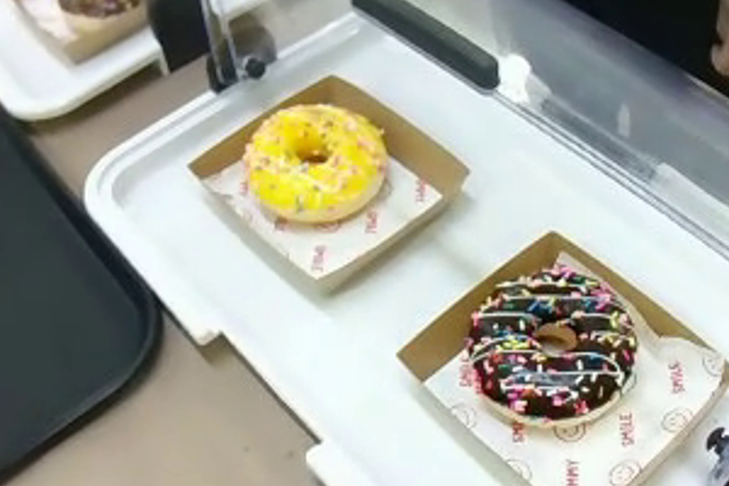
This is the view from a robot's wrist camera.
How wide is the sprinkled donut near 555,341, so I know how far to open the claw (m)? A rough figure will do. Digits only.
0.09
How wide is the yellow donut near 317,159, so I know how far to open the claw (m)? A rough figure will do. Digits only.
0.09
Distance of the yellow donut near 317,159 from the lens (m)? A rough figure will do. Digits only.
0.59
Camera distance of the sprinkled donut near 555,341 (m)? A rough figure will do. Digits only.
0.46
